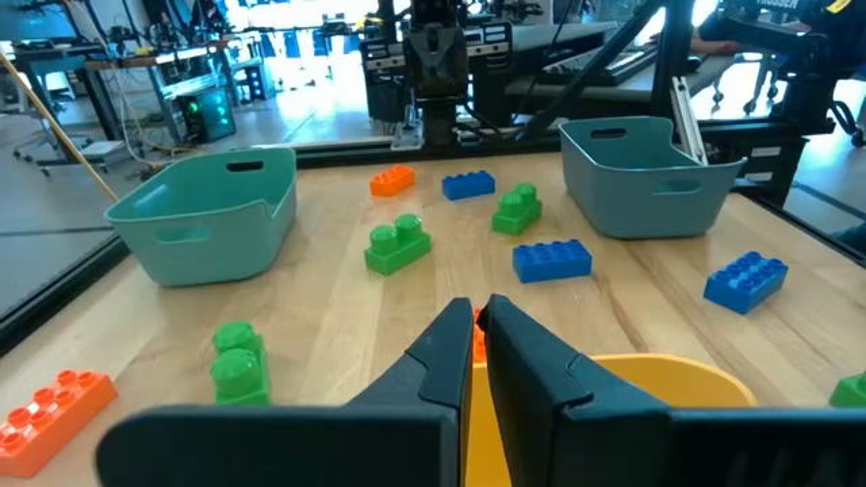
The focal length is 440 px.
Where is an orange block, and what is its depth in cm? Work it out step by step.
Pixel: (43, 425)
Edges: (32, 403), (68, 441)
Size in the image = sqrt((68 - 32)**2 + (441 - 403)**2) = 52 px
Physical size ~ 3.2 cm
Distance = focal length * physical size / size in the image = 440 * 3.2 / 52 = 27.1 cm
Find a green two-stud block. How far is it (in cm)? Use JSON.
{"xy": [238, 369], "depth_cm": 26.9}
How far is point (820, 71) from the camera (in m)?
0.709
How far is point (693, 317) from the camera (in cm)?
33.2
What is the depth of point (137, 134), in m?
4.582
